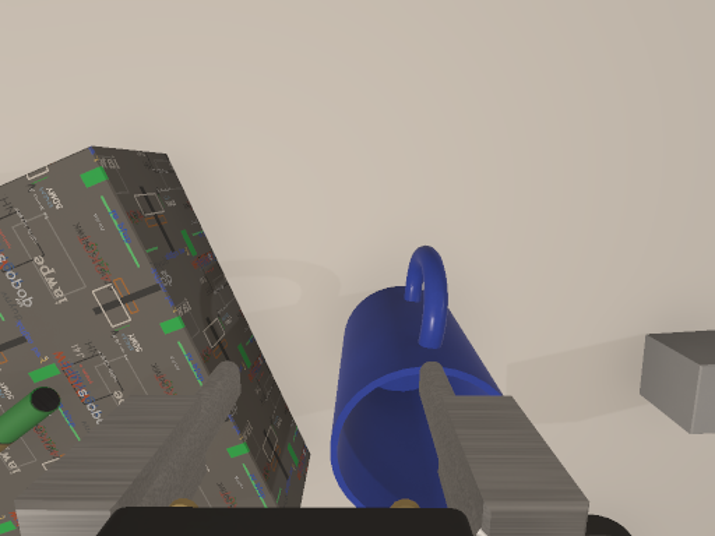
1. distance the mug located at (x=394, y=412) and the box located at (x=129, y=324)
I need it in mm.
157 mm
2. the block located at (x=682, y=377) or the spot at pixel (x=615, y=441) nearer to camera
The block located at (x=682, y=377)
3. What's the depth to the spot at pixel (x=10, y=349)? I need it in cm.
19.2 cm
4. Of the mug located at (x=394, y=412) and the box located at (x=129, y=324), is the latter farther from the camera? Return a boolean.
False
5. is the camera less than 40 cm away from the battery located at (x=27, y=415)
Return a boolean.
True
